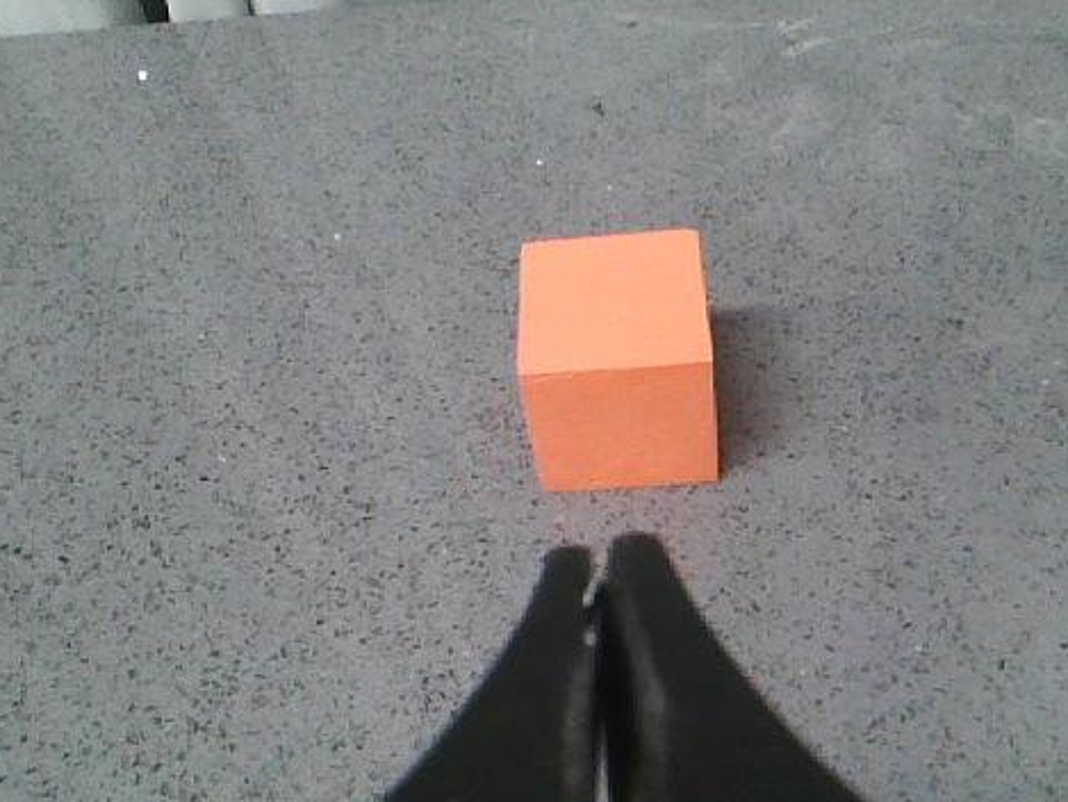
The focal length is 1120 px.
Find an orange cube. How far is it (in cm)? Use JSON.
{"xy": [615, 352], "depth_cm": 33.5}
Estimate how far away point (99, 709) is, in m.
0.334
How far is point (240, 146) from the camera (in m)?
0.525
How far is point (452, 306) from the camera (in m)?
0.443
